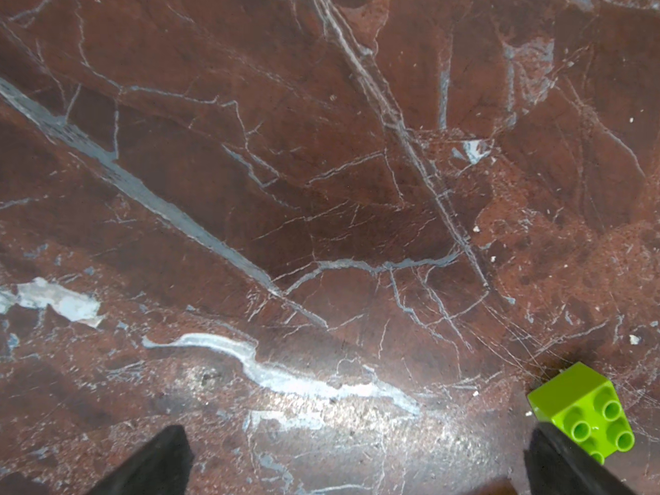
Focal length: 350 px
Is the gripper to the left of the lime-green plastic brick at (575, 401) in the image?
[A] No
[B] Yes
[B] Yes
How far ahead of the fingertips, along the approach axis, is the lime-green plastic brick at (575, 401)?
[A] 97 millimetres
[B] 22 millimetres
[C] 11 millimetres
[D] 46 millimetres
[D] 46 millimetres
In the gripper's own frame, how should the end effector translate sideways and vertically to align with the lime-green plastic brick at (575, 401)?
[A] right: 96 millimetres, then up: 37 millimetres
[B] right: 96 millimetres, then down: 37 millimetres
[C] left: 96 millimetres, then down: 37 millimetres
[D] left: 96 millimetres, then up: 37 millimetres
[B] right: 96 millimetres, then down: 37 millimetres
